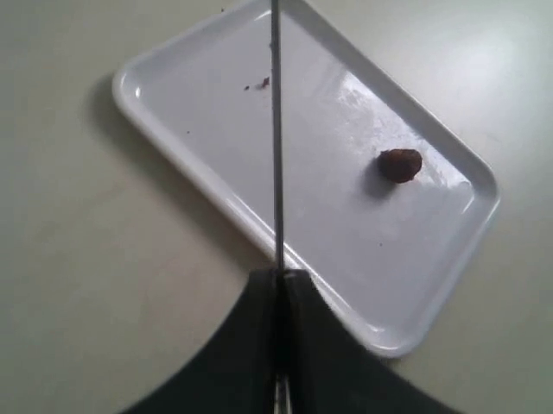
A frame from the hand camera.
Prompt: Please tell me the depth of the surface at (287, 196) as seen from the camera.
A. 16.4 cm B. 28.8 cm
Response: B. 28.8 cm

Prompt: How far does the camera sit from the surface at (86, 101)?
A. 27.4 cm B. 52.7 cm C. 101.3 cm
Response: A. 27.4 cm

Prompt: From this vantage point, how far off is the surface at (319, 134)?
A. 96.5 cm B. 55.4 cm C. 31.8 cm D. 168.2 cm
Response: C. 31.8 cm

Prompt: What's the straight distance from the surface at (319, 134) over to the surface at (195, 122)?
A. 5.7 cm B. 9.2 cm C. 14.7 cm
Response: B. 9.2 cm

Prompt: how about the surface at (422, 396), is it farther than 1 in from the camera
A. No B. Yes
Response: B. Yes

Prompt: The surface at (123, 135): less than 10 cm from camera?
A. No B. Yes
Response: A. No

